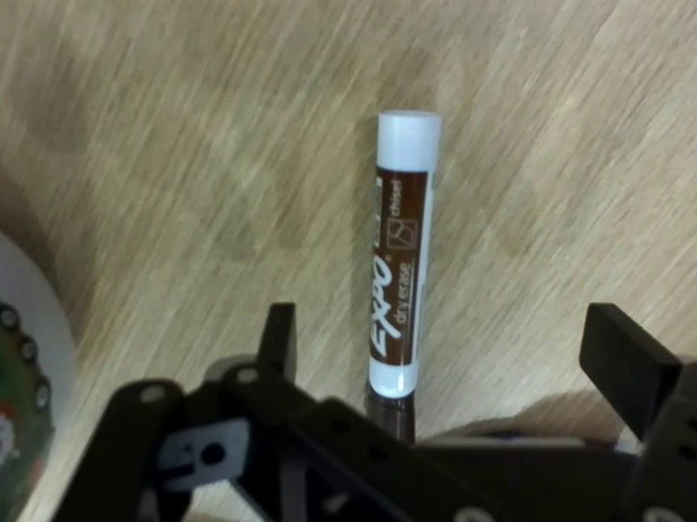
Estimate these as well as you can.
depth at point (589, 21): 14.6 centimeters
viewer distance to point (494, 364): 18.7 centimeters
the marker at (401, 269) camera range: 15.6 centimeters
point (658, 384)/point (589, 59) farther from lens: Point (589, 59)
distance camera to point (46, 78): 14.2 centimeters
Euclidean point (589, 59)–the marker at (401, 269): 7.8 centimeters
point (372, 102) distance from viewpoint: 14.9 centimeters
